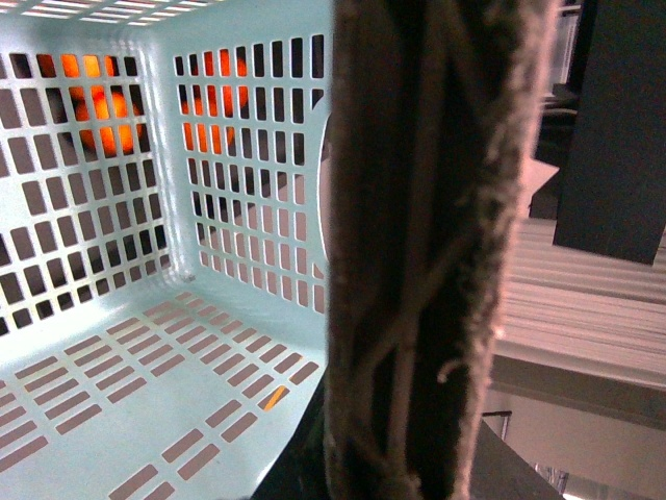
1. Pixel (167,201) is how far from the camera?
A. 6.2 in B. 13.3 in
B.
2. Give me the direct distance from pixel (164,20) to pixel (41,311).
A. 4.3 in B. 8.6 in
B.
3. Guess how far pixel (41,311) is from the lens.
A. 11.5 in B. 5.5 in C. 2.7 in D. 1.3 in
A.
4. How much deeper does pixel (211,316) sit in the image than pixel (164,20)?
A. 4.2 in B. 2.4 in
B.
